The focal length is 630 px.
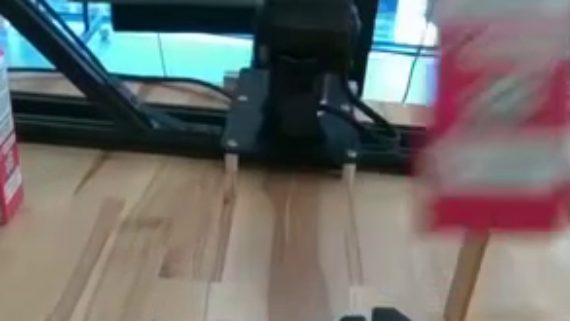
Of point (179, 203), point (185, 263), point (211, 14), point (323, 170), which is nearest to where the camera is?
point (185, 263)

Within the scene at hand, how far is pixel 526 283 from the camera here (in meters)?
0.46

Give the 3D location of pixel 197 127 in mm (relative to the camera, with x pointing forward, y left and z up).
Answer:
(602, 81, 29)

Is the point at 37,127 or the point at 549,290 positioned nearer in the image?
the point at 549,290

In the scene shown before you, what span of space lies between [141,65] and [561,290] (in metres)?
0.56

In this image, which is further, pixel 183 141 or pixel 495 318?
pixel 183 141

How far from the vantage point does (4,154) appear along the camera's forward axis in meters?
0.46

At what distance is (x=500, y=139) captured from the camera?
17.7 cm

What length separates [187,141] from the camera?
1.935ft

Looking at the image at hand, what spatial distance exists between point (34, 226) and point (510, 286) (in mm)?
356

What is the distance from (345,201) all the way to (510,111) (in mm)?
370

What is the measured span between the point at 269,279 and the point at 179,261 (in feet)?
0.22

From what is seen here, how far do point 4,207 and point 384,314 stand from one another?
431mm

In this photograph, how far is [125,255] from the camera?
45.1cm

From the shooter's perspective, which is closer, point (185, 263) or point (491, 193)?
point (491, 193)

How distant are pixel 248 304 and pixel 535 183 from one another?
270 millimetres

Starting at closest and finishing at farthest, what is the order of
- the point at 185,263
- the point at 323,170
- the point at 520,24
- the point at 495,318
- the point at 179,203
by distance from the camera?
the point at 520,24 < the point at 495,318 < the point at 185,263 < the point at 179,203 < the point at 323,170

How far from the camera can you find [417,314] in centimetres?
41.6

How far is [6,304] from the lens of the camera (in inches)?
15.61

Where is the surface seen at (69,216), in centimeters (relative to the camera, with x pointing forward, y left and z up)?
(49.2, 16.6, -4.5)

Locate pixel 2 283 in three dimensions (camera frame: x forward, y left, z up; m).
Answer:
(0.415, 0.185, -0.081)

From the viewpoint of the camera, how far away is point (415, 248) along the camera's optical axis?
48.8cm

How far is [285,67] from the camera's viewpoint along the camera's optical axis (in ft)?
1.84
